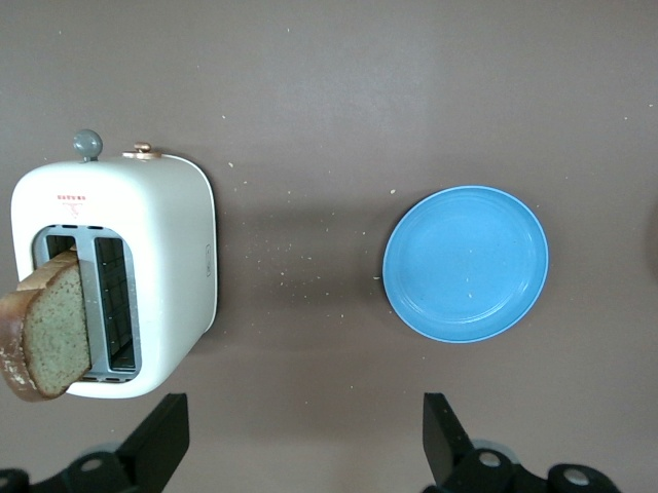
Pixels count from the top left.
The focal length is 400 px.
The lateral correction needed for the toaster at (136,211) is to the left.
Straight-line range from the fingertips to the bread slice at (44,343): 10 in.
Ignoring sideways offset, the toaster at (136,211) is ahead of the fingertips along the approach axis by 7 in.
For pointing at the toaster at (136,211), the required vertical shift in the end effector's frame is up.
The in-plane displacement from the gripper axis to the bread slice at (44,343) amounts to 8 in left and 1 in down.
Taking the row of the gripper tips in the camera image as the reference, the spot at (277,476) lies below it.
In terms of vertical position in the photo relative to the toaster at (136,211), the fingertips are further down.
